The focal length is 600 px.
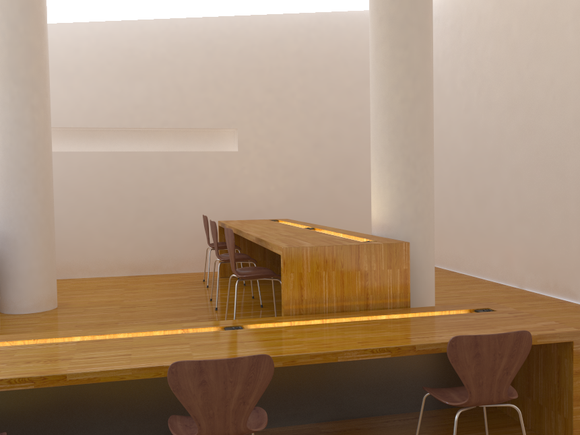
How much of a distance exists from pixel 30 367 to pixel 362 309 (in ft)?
5.85

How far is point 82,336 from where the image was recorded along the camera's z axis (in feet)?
9.57

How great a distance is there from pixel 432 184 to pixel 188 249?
3547mm

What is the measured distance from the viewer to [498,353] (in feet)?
8.09

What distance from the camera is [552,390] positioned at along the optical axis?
118 inches

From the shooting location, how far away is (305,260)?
3332 mm

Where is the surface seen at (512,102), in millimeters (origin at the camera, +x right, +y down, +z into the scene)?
(2025, -1047, 5436)

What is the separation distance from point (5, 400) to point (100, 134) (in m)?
4.28

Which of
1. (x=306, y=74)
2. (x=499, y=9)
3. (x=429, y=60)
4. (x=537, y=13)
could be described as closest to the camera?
(x=429, y=60)

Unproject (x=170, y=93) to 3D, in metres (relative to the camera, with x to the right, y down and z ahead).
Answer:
(-1.33, -1.39, 6.68)

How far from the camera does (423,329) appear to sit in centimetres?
293

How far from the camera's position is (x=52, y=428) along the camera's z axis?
3.01 metres

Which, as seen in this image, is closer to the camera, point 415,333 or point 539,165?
point 415,333

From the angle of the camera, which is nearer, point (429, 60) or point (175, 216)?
point (429, 60)

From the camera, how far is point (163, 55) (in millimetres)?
6651

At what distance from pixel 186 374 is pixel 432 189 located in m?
2.41

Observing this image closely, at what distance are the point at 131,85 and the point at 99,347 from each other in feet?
14.7

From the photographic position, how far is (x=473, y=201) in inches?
241

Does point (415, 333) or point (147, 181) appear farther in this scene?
point (147, 181)

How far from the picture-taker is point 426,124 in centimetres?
394

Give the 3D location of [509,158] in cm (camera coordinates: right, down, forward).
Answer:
(202, -54, 550)

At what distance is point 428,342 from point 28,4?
12.9ft

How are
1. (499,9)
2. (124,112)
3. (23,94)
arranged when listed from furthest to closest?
(124,112)
(499,9)
(23,94)
